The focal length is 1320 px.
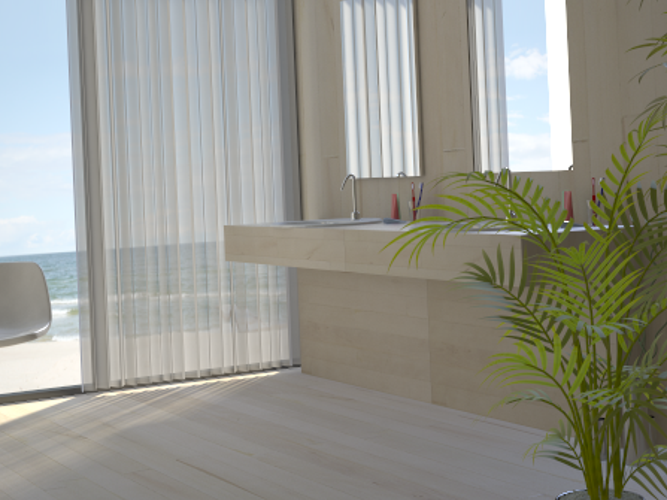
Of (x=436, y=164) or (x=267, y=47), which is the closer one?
(x=436, y=164)

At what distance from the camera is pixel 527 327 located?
125 inches

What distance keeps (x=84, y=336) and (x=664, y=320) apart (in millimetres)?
2887

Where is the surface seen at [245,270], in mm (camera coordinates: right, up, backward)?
(-446, -103, -6726)

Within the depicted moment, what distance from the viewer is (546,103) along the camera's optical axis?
5.10 metres

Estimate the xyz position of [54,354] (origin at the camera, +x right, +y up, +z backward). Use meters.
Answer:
(-3.43, -1.27, -16.43)

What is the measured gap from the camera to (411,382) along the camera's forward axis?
5.86 metres

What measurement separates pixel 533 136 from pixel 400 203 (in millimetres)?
1041

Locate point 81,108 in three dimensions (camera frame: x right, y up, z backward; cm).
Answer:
(-119, 67, -623)

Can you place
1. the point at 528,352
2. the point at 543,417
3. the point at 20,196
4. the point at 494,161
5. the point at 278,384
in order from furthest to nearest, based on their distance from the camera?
the point at 20,196 > the point at 278,384 > the point at 494,161 > the point at 543,417 > the point at 528,352

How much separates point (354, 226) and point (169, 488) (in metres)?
1.74

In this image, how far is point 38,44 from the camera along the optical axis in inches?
637

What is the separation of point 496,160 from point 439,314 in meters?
0.71

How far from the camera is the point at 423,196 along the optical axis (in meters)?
5.92

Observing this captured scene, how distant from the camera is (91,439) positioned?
529 cm

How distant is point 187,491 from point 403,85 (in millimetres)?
2355

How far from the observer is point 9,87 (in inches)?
635

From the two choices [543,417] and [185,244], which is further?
[185,244]

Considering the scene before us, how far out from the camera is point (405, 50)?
19.4 feet

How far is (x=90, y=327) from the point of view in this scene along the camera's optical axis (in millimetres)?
6292

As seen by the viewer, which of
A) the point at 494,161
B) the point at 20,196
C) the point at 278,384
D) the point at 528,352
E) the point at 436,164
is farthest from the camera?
the point at 20,196

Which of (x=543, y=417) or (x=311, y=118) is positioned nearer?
(x=543, y=417)

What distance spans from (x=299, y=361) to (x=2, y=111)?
10.3 meters
